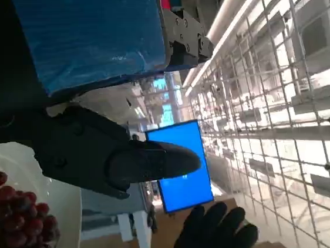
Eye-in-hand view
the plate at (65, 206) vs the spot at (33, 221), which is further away Looks like the plate at (65, 206).
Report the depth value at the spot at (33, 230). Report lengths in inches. It's roughly 10.4 inches from the lens.
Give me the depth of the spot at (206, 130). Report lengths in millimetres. 5428 millimetres from the camera.
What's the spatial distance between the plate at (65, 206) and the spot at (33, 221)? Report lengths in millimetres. Somewhere around 140 millimetres.
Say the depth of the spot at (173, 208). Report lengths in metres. Around 1.497 metres.
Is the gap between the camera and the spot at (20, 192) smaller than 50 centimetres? yes
